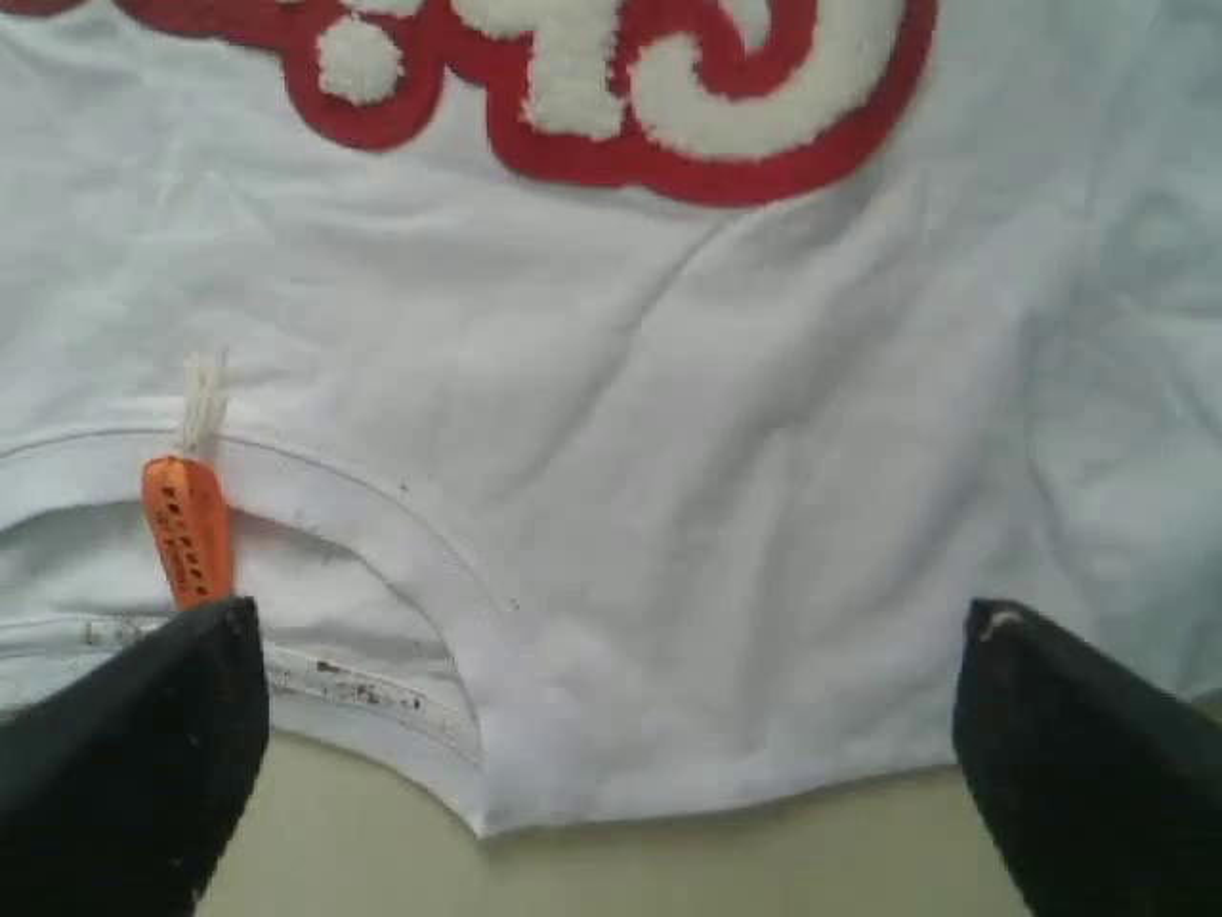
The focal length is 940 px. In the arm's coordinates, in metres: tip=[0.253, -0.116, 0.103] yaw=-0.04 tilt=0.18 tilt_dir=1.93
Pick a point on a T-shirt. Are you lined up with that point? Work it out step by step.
T-shirt: pixel (680, 344)
Going straight down, the gripper lands at: (646, 456)
Gap right in the picture ≈ 0.008 m
Gap up in the picture ≈ 0.027 m
Picture right, in the arm's axes = (cos(yaw), sin(yaw)) = (cos(-0.04), sin(-0.04)) = (0.999, -0.040)
Picture up, in the arm's axes = (-sin(yaw), cos(yaw)) = (0.040, 0.999)
Move = gap right × picture right + gap up × picture up = 0.008 × (0.999, -0.040) + 0.027 × (0.040, 0.999) = (0.009, 0.027) m
Target = tip + move = (0.253, -0.116) + (0.009, 0.027) = (0.262, -0.089) m
Length of the move = √(0.009² + 0.027²) = 0.028 m
Lined up (within 0.02 m)? 0.028 ≥ 0.02, so no
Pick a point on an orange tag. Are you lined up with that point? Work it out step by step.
Orange tag: pixel (184, 501)
Going straight down, the gripper lands at: (646, 456)
Gap right in the picture ≈ -0.110 m
Gap up in the picture ≈ -0.010 m
Picture right, in the arm's axes = (cos(yaw), sin(yaw)) = (cos(-0.04), sin(-0.04)) = (0.999, -0.040)
Picture up, in the arm's axes = (-sin(yaw), cos(yaw)) = (0.040, 0.999)
Move = gap right × picture right + gap up × picture up = -0.110 × (0.999, -0.040) + (-0.010) × (0.040, 0.999) = (-0.110, -0.006) m
Target = tip + move = (0.253, -0.116) + (-0.110, -0.006) = (0.143, -0.122) m
Length of the move = √((-0.110)² + (-0.006)²) = 0.110 m
Lined up (within 0.02 m)? 0.110 ≥ 0.02, so no
